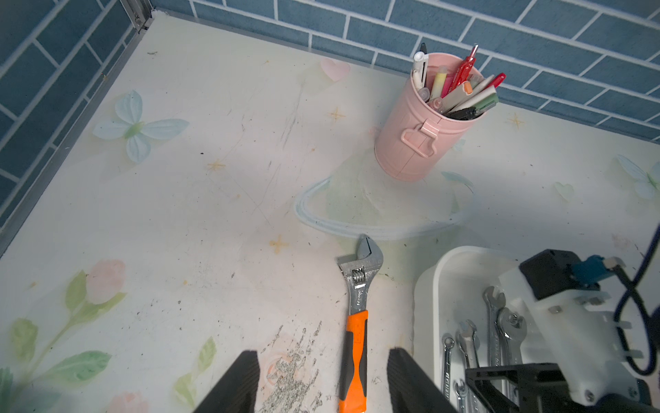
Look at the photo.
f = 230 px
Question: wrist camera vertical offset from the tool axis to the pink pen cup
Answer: up 4.7 cm

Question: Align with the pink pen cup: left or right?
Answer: right

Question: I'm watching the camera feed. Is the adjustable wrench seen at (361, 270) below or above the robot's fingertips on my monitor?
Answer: above

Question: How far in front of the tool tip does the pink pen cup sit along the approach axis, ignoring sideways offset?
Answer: 21.8 cm

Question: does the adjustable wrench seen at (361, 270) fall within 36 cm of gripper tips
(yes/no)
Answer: yes

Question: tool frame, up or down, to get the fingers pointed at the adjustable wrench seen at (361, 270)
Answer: down

